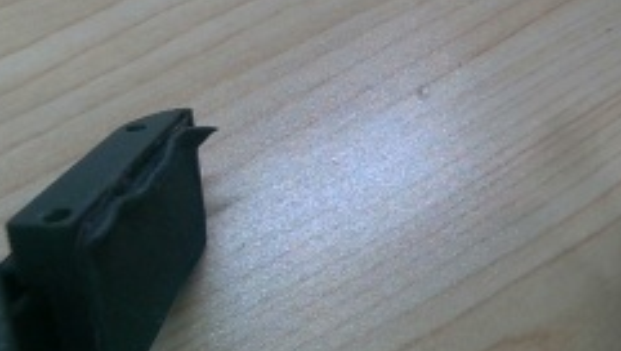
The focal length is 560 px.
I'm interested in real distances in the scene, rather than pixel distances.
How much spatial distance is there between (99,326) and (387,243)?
5.5 centimetres

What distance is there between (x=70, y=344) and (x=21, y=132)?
59 mm

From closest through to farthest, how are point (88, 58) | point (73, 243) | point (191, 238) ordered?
point (73, 243) < point (191, 238) < point (88, 58)

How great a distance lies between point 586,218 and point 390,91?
0.050m

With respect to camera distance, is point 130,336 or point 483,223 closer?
point 130,336

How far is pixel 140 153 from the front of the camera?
81mm

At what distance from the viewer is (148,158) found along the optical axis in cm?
8.3

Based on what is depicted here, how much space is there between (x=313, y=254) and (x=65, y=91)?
0.060 m

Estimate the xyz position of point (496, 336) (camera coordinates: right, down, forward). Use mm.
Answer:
(35, 30, 102)

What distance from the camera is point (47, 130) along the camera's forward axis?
0.116 metres

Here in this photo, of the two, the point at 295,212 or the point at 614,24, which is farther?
the point at 614,24

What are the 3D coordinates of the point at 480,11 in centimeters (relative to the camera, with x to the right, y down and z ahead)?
(4.2, -4.0, 13.2)

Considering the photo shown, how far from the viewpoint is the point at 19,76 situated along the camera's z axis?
120mm

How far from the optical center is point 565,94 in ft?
0.404

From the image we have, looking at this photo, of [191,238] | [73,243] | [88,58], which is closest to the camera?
[73,243]

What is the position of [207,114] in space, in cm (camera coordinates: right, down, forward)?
(-2.1, -1.3, 11.8)

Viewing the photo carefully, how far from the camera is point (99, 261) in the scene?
0.069 meters

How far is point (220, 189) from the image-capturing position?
0.368ft

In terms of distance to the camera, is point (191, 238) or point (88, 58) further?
point (88, 58)

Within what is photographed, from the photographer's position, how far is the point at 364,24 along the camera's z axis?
129 millimetres

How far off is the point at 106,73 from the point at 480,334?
0.091 m

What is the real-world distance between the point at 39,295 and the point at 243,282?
1.59 inches

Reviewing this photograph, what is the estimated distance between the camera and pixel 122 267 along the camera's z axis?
0.074 metres
